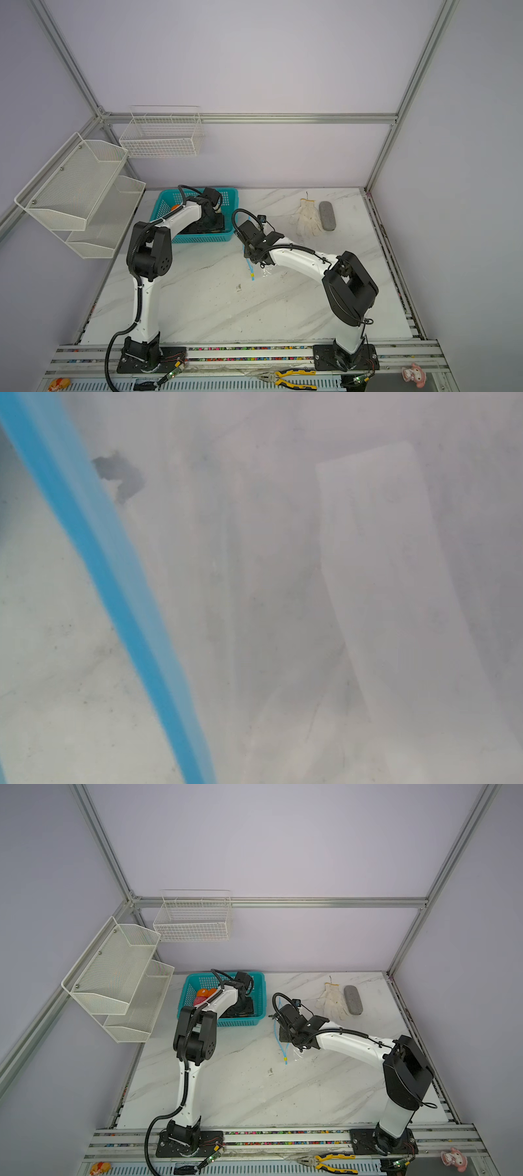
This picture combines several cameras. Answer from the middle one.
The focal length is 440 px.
The longest visible dimension of the white label at (404, 592) is 12 cm.
From the zip-top bag at (485, 572) to the white label at (404, 592) it is 3 cm.
The white label at (404, 592) has a width of 5 cm.
The z-distance from the camera to the white label at (404, 592) is 19 cm.
